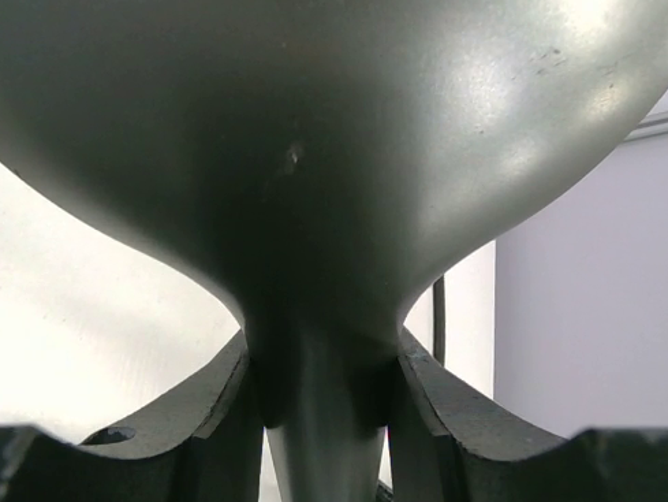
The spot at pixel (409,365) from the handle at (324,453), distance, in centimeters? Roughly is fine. Roughly 4 cm.
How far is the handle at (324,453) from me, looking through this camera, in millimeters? Somewhere near 129 mm.
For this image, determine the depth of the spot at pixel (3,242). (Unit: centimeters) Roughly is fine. That's 29 cm.
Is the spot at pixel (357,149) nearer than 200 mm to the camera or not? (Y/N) Y
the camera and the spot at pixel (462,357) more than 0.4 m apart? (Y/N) Y
